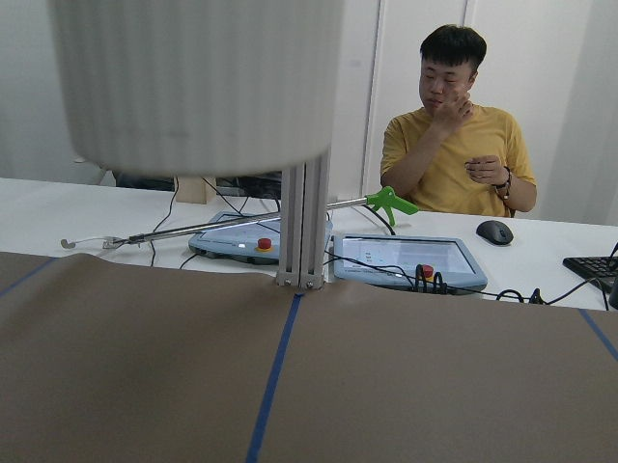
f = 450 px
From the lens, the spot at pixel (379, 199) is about 1.135 metres away.
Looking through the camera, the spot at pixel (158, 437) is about 0.395 metres away.
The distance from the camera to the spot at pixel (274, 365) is 0.496 metres.
